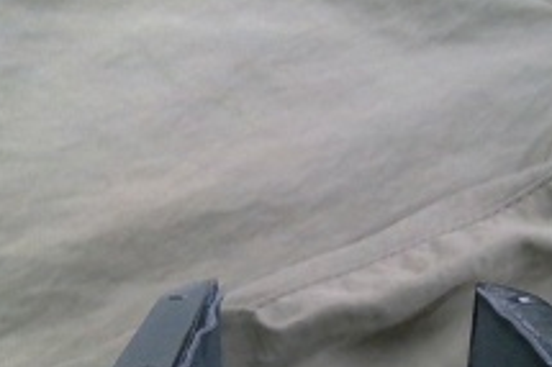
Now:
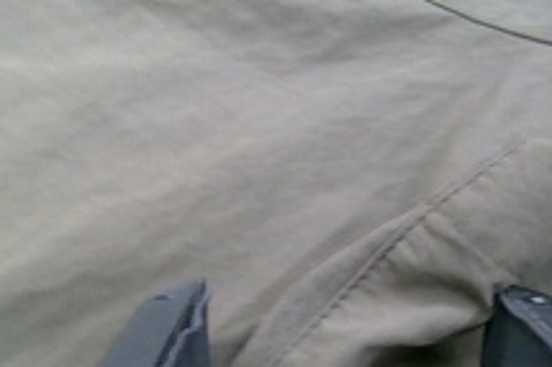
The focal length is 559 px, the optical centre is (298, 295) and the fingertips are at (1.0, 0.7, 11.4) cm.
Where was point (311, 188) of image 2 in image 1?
[442, 149]
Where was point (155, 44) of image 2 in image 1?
[298, 15]
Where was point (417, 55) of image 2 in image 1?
[533, 42]
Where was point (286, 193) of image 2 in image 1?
[420, 151]
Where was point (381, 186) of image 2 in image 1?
[499, 153]
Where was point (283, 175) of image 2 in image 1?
[419, 135]
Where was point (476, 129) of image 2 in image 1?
out of view
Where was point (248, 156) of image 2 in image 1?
[388, 116]
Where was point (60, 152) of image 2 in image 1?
[222, 100]
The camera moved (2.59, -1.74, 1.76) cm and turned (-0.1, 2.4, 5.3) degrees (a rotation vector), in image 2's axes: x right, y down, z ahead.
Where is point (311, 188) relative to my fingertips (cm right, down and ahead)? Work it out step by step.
Same point in image 1: (442, 149)
Lens distortion: small
Without the rotation = (442, 149) rotated by (0.1, -2.4, -5.3) degrees = (403, 138)
Shift in x = 403 - 311 = 92 px
Pixels from centre = 403 - 298 = 105 px
Depth = (focal length * move right - pixels from centre * move ahead) / shift = (559 * 2.59 - 105 * 1.76) / 92 = (1447.81 - 184.8) / 92 = 1263.01 / 92 = 13.7 cm
Right of the camera = (x - centre x) * depth / focal length = (311 - 298) * 13.7 / 559 = 0.3 cm
Down from the camera = (y - centre y) * depth / focal length = (188 - 295) * 13.7 / 559 = -2.6 cm
Offset = (right, down, depth) - fingertips = (0.3, -2.6, 13.7) - (1.0, 0.7, 11.4) = (-0.7, -3.3, 2.3) cm
Would the fingertips close on that exact spot? no
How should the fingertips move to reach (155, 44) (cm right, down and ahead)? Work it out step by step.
Same point in image 1: (298, 15)
Lens distortion: small
Without the rotation = (298, 15) rotated by (0.1, -2.4, -5.3) degrees = (249, 16)
Shift in x = 249 - 155 = 94 px
Pixels from centre = 249 - 298 = -49 px
Depth = (focal length * move right - pixels from centre * move ahead) / shift = (559 * 2.59 - (-49) * 1.76) / 94 = (1447.81 - (-86.24)) / 94 = 1534.05 / 94 = 16.3 cm
Right of the camera = (x - centre x) * depth / focal length = (155 - 298) * 16.3 / 559 = -4.2 cm
Down from the camera = (y - centre y) * depth / focal length = (44 - 295) * 16.3 / 559 = -7.3 cm
Offset = (right, down, depth) - fingertips = (-4.2, -7.3, 16.3) - (1.0, 0.7, 11.4) = (-5.2, -8.0, 4.9) cm
Would the fingertips close on that exact spot? no
